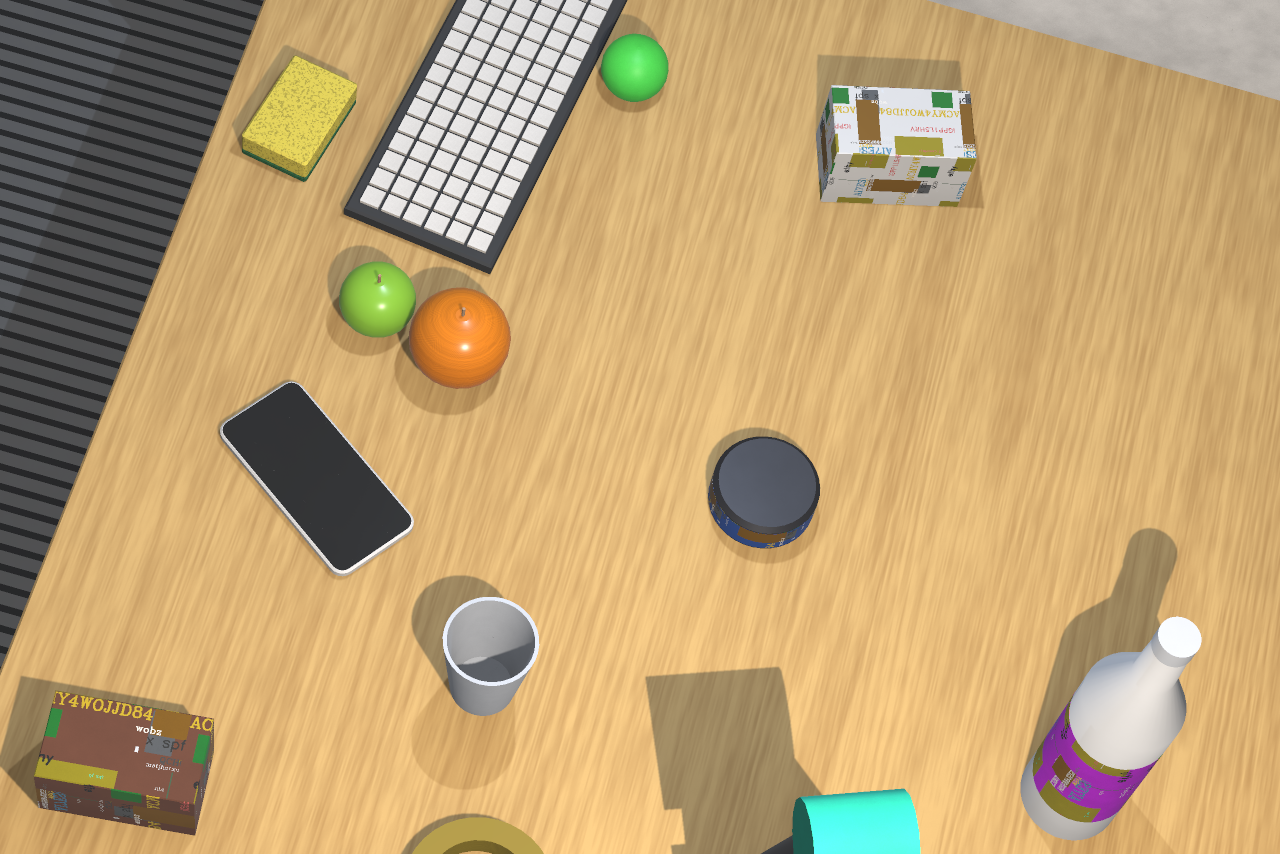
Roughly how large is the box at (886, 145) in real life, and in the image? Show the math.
Actual size ≈ 13.4 cm
Edges: (816, 142), (975, 149)
Size in pixels = sqrt((975 - 816)^2 + (149 - 142)^2) = 159 px
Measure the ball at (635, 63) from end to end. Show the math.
Actual size ≈ 5.5 cm
Edges: (635, 34), (635, 101)
Size in pixels = 101 - 34 = 67 px
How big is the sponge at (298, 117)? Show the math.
Actual size ≈ 9.5 cm
Edges: (269, 165), (328, 71)
Size in pixels = sqrt((328 - 269)^2 + (165 - 71)^2) = 111 px
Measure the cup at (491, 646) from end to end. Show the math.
Actual size ≈ 9.0 cm
Edges: (491, 597), (491, 714)
Size in pixels = 714 - 597 = 117 px
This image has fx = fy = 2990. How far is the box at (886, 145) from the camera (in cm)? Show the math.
Depth = focal length * actual size / size in pixels = 2990 * 13.4 / 159 = 252.0 cm
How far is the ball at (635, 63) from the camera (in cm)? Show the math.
Depth = focal length * actual size / size in pixels = 2990 * 5.5 / 67 = 245.4 cm
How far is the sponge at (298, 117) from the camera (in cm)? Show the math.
Depth = focal length * actual size / size in pixels = 2990 * 9.5 / 111 = 255.9 cm
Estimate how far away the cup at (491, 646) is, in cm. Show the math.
Depth = focal length * actual size / size in pixels = 2990 * 9.0 / 117 = 230.0 cm
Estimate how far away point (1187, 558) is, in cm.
238.8
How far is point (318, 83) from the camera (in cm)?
246.1
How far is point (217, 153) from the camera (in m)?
2.451
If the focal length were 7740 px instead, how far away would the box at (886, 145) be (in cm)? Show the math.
Depth = focal length * actual size / size in pixels = 7740 * 13.4 / 159 = 652.3 cm
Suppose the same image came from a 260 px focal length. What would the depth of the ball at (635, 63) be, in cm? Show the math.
Depth = focal length * actual size / size in pixels = 260 * 5.5 / 67 = 21.3 cm
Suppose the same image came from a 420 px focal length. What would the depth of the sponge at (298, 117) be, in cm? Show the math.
Depth = focal length * actual size / size in pixels = 420 * 9.5 / 111 = 35.9 cm
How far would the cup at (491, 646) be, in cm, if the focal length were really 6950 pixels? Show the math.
Depth = focal length * actual size / size in pixels = 6950 * 9.0 / 117 = 534.6 cm
